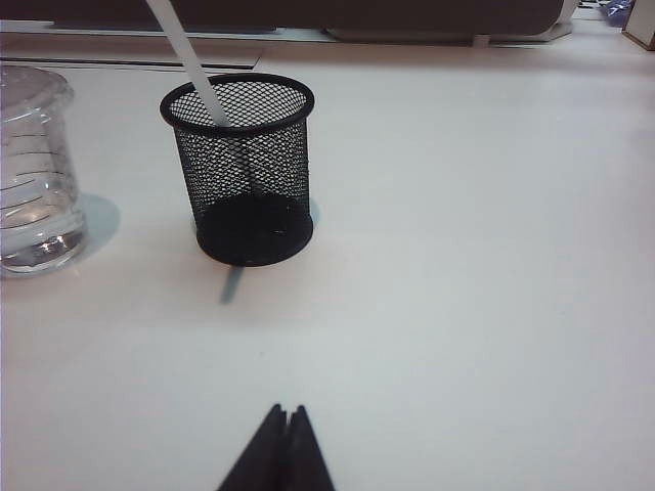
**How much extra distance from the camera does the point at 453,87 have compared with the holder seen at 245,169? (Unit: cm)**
30.6

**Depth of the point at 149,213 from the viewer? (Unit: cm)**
35.6

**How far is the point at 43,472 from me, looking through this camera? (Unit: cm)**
20.1

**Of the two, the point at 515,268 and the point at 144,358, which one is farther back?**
point at 515,268

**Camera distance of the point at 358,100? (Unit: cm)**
54.1

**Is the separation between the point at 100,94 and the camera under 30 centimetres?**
no

